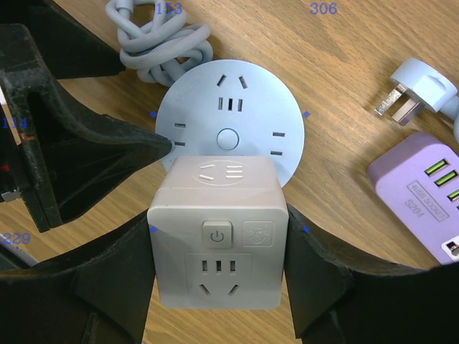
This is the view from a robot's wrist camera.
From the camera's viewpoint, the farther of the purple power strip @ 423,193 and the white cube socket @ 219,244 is the purple power strip.
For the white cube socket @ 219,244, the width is fifty-seven millimetres.
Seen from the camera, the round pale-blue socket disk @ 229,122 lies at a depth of one hundred eighty-six millimetres.
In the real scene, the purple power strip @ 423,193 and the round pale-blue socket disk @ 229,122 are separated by one hundred thirty-one millimetres, point to point.
